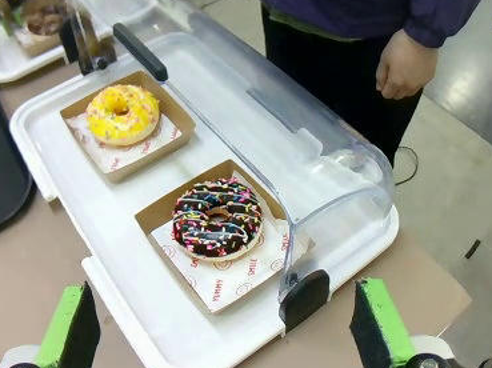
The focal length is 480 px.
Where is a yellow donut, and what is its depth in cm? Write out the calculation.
Pixel: (123, 114)
Edge pixels: (87, 115), (159, 115)
Span in pixels = 159 - 87 = 72 px
True span: about 9.3 cm
Distance = focal length * true span / span in pixels = 480 * 9.3 / 72 = 62.0 cm
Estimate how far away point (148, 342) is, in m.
0.414
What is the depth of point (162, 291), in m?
0.468
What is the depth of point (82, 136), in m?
0.604
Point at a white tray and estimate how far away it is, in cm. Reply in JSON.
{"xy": [184, 344], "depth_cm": 42.9}
